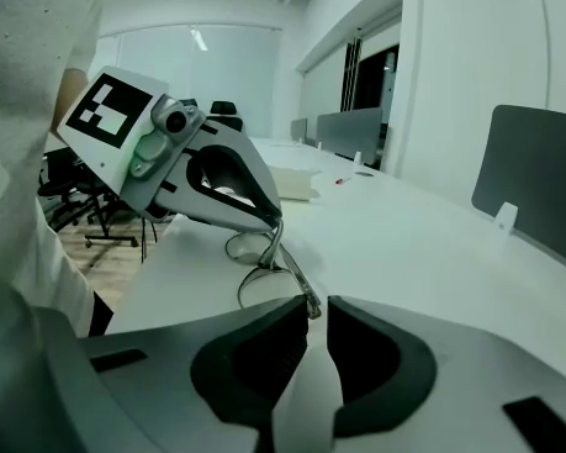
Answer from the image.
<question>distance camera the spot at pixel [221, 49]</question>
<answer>Roughly 191.9 centimeters from the viewpoint.</answer>
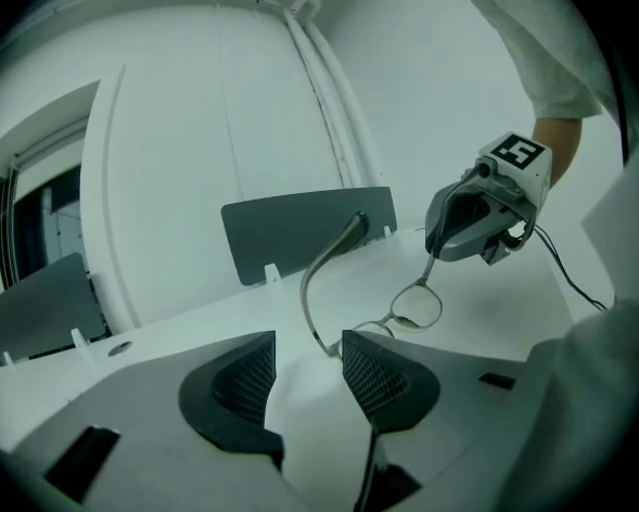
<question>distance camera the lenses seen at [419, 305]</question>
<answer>Roughly 21.8 centimeters from the viewpoint.</answer>
